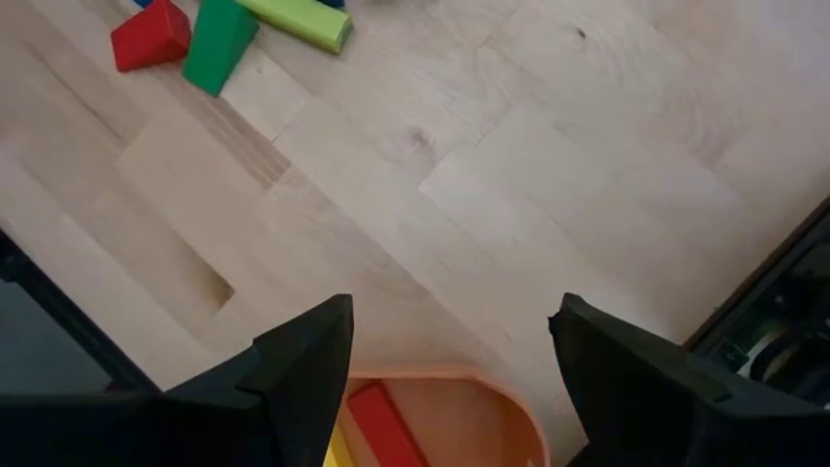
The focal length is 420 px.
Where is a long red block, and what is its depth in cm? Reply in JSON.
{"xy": [372, 409], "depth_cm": 27.6}
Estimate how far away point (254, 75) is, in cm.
29.8
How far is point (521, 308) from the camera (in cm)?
28.7
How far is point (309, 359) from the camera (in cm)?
7.1
